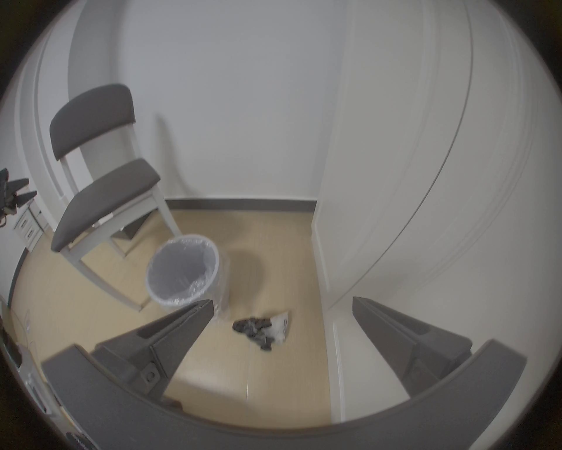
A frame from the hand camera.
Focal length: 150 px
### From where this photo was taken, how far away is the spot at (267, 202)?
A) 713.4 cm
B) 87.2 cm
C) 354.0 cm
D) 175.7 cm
B

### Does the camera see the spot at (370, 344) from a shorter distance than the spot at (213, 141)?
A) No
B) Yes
B

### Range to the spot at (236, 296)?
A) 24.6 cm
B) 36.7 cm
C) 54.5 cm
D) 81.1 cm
C

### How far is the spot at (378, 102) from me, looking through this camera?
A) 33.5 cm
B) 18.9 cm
B

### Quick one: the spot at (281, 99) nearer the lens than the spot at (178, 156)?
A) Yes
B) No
A

